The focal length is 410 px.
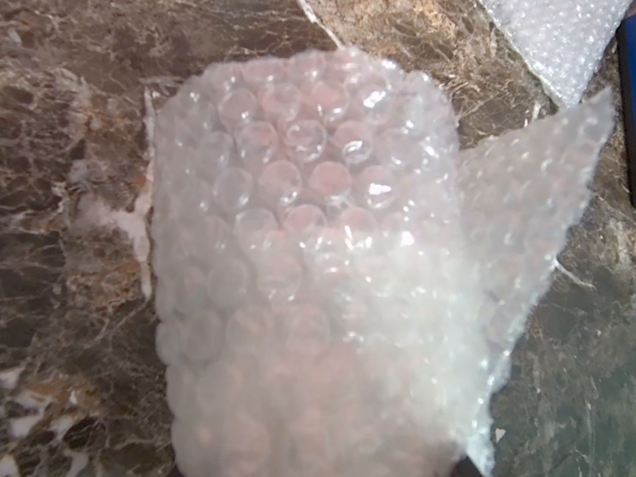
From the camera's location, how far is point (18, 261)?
12.5cm

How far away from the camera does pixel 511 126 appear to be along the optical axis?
24.8 centimetres

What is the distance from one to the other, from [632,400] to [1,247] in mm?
352

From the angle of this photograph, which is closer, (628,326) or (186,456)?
(186,456)

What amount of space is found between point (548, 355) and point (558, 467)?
0.056m

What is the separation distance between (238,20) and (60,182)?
0.092 meters

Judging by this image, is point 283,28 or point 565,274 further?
point 565,274

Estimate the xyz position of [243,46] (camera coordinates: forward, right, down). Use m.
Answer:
(0.170, -0.031, -0.074)

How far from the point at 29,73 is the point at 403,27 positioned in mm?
170

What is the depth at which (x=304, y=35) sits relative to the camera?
0.185 m

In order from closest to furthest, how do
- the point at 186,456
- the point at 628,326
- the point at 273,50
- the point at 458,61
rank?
the point at 186,456, the point at 273,50, the point at 458,61, the point at 628,326

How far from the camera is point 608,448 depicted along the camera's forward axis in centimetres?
25.4

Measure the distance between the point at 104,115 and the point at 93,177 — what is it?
0.021 metres

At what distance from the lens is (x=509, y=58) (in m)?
0.257

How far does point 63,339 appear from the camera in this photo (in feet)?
0.420

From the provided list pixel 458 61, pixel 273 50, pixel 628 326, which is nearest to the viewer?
pixel 273 50

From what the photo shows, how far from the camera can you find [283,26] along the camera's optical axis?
180 mm

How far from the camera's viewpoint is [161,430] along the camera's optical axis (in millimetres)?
138

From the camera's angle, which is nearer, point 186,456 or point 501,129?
point 186,456

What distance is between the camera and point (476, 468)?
8.5 centimetres

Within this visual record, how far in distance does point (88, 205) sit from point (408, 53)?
16.6cm

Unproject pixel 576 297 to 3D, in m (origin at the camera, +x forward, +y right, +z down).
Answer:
(0.259, 0.163, 0.034)

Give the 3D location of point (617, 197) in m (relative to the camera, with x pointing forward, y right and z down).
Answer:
(0.299, 0.219, -0.028)
